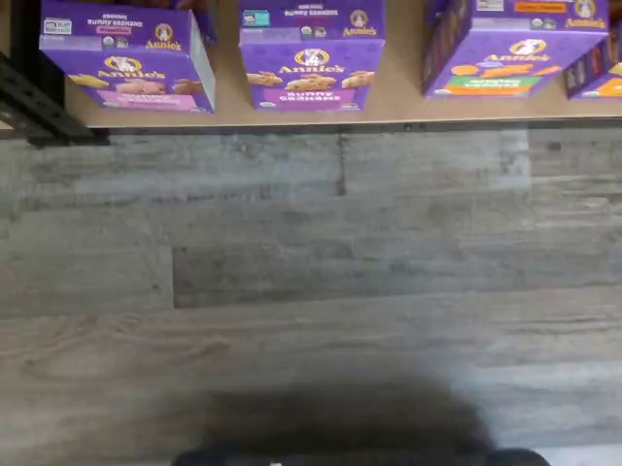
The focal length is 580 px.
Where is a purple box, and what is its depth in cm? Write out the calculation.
Position in the image: (309, 53)
Endpoints: (242, 55), (380, 55)
Size in pixels = 380 − 242 = 138 px
Physical size ≈ 13.7 cm
Depth = focal length × physical size / size in pixels = 580 × 13.7 / 138 = 57.6 cm
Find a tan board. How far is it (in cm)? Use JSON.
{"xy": [396, 101], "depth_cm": 76.1}
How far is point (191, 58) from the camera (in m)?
0.560
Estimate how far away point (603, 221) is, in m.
0.827
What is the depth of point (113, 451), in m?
0.766
